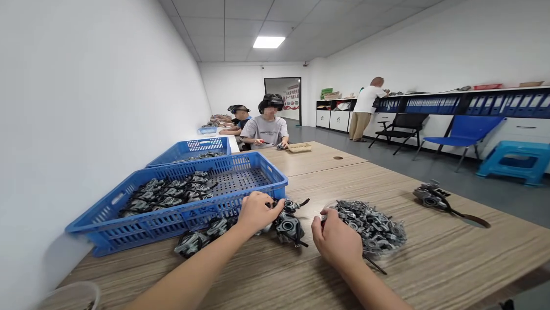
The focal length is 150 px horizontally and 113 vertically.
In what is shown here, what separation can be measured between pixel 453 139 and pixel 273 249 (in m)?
3.78

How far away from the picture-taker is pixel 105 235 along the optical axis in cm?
41.4

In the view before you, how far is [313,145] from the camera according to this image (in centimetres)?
128.1

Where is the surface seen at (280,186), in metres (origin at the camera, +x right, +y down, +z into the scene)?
(0.018, 0.141, 0.532)

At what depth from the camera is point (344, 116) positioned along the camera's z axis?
4589 mm

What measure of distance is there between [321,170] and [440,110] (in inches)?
128.00

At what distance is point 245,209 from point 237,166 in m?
0.55

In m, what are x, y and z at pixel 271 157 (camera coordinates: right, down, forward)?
(-0.028, 0.026, 1.152)

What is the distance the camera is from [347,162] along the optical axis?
0.96 m

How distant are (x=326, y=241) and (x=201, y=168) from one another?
2.293ft

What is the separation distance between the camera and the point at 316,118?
19.111 feet

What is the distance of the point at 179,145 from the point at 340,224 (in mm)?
1316

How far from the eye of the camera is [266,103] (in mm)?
1433

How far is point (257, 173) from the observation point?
2.771 feet

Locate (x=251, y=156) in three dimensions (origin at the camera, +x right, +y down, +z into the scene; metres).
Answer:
(-0.134, 0.012, 0.866)

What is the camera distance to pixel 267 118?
5.137 feet

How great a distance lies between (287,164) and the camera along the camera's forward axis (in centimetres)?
101.2

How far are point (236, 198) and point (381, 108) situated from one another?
13.452 ft
